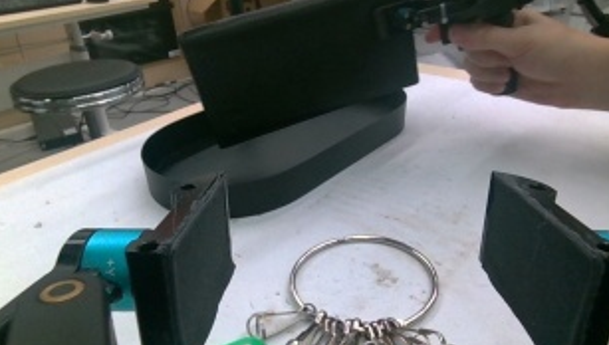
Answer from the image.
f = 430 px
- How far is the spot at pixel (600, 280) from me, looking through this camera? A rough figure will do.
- about 7 centimetres
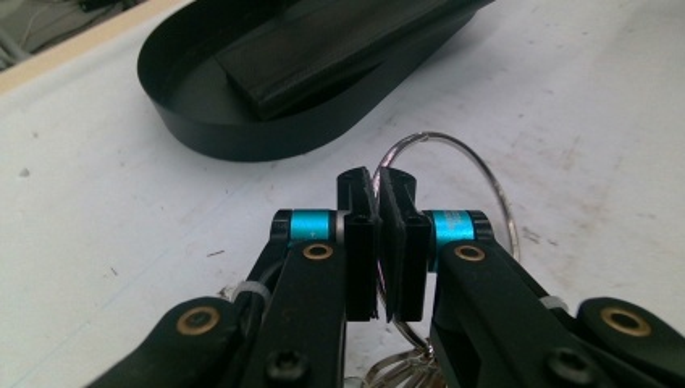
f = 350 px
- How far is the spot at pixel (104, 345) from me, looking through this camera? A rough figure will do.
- about 15 centimetres
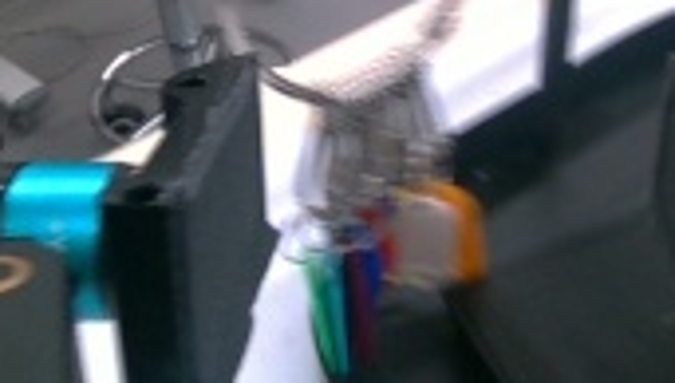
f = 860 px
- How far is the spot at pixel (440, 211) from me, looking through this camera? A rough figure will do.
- about 27 centimetres
